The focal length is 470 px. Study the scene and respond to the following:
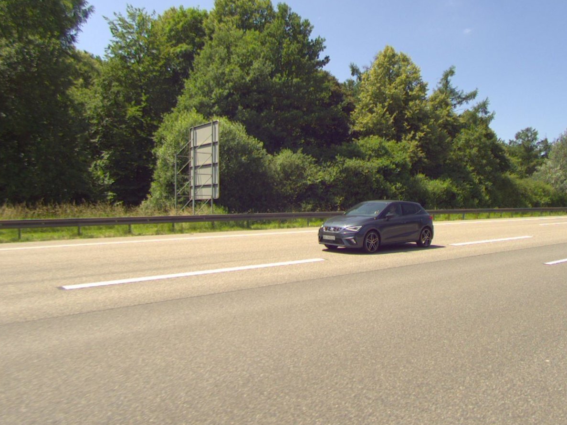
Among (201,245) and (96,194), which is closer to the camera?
(201,245)

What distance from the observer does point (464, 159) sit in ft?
161

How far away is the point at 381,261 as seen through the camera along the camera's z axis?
36.4 ft

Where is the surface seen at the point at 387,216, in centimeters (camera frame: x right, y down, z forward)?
(300, 10, 1359)

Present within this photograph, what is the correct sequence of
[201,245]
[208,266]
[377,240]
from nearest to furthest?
[208,266]
[377,240]
[201,245]

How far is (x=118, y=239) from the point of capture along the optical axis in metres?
17.1

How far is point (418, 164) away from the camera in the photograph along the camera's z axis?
44415 millimetres

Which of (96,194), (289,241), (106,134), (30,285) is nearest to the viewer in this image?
(30,285)

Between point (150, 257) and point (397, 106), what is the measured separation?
38.6 m

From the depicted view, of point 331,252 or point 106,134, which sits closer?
point 331,252

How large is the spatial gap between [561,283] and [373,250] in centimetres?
571

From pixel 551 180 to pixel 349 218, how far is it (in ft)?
188

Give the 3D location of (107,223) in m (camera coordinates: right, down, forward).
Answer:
(-6.94, 0.40, 18.84)

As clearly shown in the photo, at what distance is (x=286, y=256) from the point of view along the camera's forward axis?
12286 mm

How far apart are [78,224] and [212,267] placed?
32.9 ft

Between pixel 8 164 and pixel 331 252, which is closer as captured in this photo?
pixel 331 252

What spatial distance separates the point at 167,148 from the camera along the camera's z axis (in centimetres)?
2860

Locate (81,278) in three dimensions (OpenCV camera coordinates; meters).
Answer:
(-3.74, 1.17, 8.90)

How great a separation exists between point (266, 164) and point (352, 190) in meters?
9.07

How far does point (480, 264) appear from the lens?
10.6 metres

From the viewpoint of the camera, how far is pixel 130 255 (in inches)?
480

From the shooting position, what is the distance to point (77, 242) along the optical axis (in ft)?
53.0

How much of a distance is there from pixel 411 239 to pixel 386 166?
82.0 ft
